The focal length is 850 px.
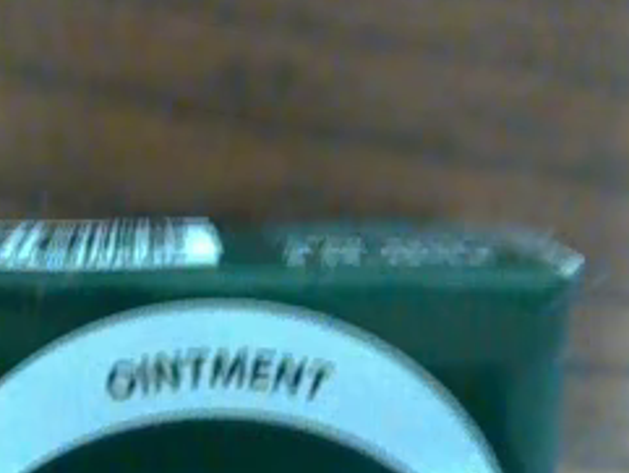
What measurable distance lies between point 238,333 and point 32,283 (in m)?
0.02

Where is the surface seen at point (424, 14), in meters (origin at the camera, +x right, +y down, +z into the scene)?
(0.012, -0.026, 0.101)

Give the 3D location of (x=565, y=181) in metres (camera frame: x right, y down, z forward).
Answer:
(0.029, -0.007, 0.107)

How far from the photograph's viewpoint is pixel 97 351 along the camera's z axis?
70 mm

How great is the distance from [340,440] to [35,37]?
0.181ft

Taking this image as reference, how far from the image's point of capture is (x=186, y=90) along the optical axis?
0.10 metres

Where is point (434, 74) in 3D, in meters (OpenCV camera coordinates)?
(0.013, -0.019, 0.102)

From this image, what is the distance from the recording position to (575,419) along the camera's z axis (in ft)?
0.37

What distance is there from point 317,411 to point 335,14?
0.155ft

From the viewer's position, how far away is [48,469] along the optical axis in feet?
0.23

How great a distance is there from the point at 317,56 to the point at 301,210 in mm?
18

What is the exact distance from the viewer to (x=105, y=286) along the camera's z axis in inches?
2.75

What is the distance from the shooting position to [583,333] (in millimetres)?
111

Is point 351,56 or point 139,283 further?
point 351,56

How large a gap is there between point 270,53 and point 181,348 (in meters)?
0.04

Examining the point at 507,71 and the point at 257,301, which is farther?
the point at 507,71

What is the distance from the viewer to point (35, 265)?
71 millimetres

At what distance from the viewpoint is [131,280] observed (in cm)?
7.0

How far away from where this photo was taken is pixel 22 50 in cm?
9.2

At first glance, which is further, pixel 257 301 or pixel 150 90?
pixel 150 90

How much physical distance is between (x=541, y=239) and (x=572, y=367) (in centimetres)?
1.7
